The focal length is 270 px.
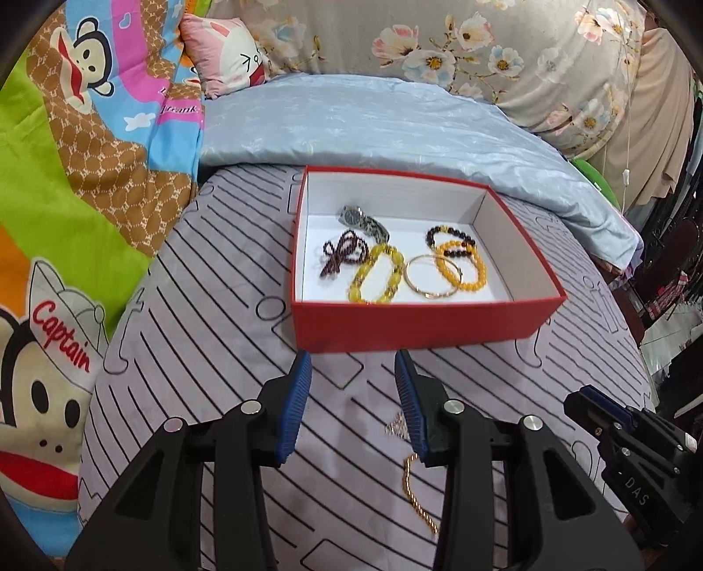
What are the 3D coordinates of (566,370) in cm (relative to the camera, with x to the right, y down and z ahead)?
(22.6, 9.0, 20.7)

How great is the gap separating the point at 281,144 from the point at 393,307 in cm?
34.0

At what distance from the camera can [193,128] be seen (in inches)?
14.33

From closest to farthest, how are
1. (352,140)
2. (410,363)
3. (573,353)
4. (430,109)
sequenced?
(410,363) < (573,353) < (352,140) < (430,109)

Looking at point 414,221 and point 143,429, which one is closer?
point 143,429

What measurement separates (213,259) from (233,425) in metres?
0.223

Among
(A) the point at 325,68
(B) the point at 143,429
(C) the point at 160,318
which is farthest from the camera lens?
(A) the point at 325,68

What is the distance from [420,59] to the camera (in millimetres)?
785

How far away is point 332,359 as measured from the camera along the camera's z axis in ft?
0.665

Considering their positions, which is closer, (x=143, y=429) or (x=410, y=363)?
(x=410, y=363)

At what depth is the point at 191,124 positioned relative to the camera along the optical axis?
1.205 feet

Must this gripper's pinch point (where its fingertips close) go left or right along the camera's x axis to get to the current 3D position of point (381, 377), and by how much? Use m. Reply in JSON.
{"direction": "right", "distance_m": 0.023}

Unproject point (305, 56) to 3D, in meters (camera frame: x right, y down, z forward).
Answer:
(-0.185, -0.918, 0.781)

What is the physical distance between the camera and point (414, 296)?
250mm

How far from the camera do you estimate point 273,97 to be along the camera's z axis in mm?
595

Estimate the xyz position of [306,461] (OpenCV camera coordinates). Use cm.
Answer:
(-3.0, 11.8, 15.1)

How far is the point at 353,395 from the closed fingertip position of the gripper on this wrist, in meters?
0.071

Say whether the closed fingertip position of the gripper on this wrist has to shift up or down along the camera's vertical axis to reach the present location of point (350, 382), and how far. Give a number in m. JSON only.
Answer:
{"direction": "down", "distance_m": 0.037}

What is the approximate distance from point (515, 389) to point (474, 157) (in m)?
0.428

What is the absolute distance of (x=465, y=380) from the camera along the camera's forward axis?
0.200 metres

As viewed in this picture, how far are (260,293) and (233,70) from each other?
847mm

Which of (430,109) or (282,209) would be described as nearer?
(282,209)

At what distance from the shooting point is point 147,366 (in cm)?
16.8

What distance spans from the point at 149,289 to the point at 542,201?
64.4 cm

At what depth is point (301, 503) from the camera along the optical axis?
5.16 inches

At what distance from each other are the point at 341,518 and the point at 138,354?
203mm

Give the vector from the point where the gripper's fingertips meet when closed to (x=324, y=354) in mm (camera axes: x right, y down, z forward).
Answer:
(-21, 18, 73)
